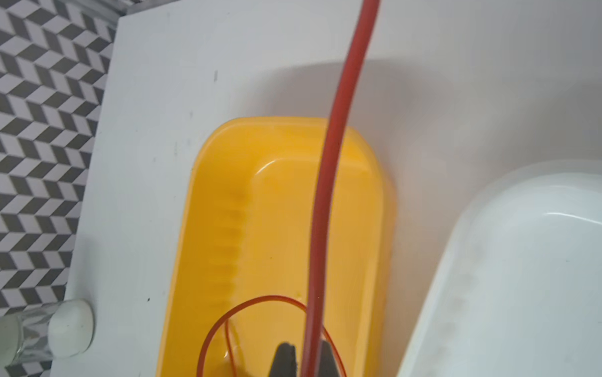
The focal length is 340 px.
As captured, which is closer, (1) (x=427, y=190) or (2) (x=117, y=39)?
(1) (x=427, y=190)

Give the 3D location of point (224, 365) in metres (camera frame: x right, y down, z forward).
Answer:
(-0.070, 0.150, 0.312)

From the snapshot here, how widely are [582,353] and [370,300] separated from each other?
11.1 cm

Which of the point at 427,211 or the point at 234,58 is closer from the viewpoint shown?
the point at 427,211

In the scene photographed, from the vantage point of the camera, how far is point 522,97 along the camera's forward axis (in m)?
0.216

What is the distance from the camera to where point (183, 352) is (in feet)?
0.941

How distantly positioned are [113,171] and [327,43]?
357mm

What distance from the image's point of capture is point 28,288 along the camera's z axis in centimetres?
50.7

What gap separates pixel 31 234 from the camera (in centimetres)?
50.0

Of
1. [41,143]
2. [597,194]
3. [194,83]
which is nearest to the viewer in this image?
[597,194]

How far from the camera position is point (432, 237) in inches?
9.10

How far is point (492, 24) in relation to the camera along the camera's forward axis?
23.3 cm

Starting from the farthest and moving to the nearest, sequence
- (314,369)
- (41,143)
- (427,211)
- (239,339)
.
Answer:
(41,143), (239,339), (427,211), (314,369)

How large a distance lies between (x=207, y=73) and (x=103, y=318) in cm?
33.1

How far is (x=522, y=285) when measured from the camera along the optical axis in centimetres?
20.1

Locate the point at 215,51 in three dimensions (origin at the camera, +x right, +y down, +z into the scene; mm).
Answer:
(-101, -153, 386)

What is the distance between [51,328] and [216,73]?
365mm

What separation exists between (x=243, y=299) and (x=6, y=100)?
44.4 centimetres

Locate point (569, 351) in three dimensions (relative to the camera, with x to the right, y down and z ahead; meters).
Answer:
(0.142, 0.080, 0.189)

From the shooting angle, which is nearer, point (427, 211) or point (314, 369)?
point (314, 369)

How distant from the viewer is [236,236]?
315mm

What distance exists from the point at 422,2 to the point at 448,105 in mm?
86

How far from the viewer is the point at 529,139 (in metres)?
0.210
